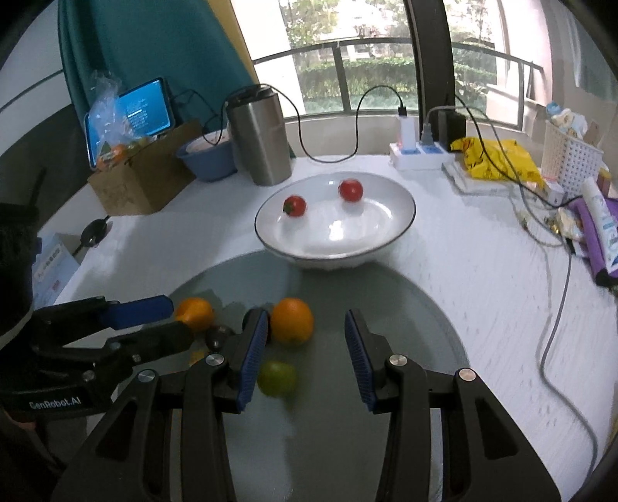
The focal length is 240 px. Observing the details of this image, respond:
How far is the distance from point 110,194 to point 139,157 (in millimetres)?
167

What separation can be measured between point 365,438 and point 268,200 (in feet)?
0.882

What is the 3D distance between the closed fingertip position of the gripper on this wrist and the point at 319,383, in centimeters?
6.0

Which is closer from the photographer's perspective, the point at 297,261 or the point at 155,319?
the point at 155,319

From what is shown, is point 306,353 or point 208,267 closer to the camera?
point 306,353

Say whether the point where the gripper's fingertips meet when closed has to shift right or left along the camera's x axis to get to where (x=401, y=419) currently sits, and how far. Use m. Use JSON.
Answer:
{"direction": "right", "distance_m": 0.025}

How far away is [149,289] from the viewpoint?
0.850 ft

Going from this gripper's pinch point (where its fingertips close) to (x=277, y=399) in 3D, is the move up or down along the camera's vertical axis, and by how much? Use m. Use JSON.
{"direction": "down", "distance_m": 0.067}

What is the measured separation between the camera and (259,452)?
116 millimetres

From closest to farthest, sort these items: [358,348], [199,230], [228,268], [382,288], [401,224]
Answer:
1. [358,348]
2. [382,288]
3. [401,224]
4. [228,268]
5. [199,230]

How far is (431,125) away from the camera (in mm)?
351

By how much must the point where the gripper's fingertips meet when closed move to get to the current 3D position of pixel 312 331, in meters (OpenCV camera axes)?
(0.004, 0.021, 0.038)

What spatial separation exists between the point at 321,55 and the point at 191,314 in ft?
6.412

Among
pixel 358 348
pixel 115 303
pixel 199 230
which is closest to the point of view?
pixel 358 348

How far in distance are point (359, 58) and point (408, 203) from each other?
1792mm

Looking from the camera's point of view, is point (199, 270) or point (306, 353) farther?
point (199, 270)

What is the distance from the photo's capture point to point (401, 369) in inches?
2.79

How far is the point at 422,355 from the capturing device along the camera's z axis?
0.145m

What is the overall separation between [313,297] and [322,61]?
6.274 ft

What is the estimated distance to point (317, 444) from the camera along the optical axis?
0.116 m

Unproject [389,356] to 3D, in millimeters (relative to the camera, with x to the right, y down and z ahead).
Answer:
(31, 39, 79)

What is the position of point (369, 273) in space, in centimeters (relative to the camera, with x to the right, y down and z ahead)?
(5.9, 1.9, 21.2)

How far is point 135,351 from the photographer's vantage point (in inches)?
3.69

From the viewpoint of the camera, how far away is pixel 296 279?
0.227 meters

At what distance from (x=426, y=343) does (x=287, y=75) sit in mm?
2039

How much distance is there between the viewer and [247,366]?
3.07 inches

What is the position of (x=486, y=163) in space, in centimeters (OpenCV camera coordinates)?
(24.0, -11.9, 23.2)
